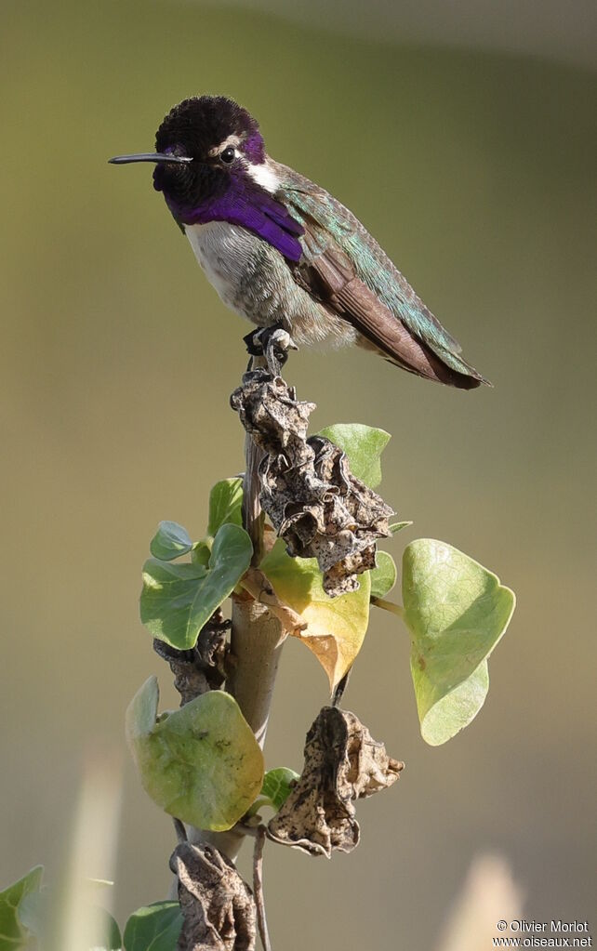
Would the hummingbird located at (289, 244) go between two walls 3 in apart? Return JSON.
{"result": true}

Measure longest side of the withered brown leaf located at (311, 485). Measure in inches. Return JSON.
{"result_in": 1.5}

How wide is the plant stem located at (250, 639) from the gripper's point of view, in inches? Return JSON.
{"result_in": 0.3}

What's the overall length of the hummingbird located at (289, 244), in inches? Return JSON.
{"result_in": 3.4}

